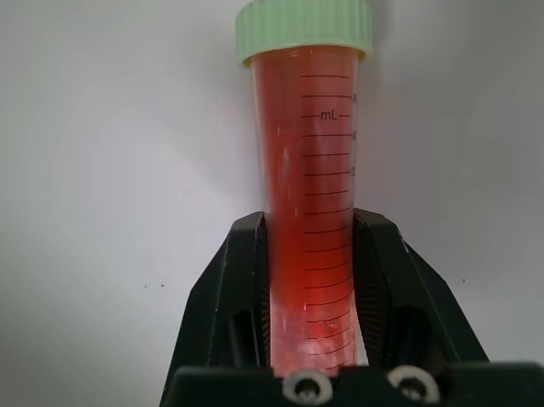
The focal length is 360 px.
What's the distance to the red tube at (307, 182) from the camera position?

8.1 centimetres

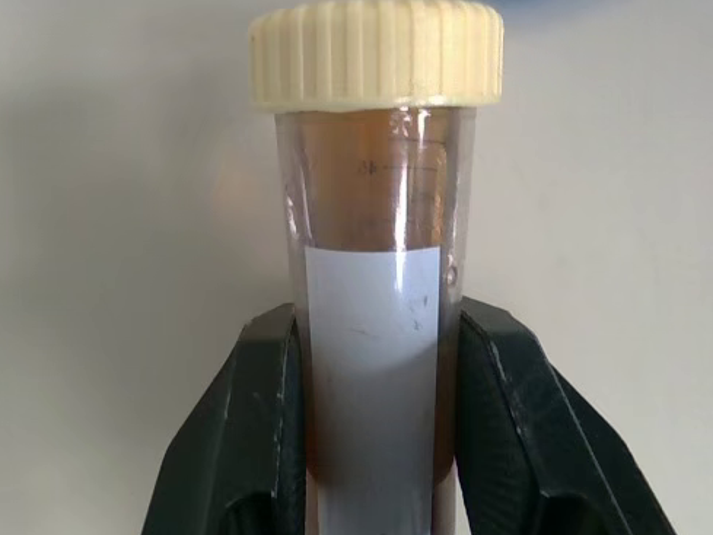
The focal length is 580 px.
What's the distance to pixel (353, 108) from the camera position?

6.8 centimetres

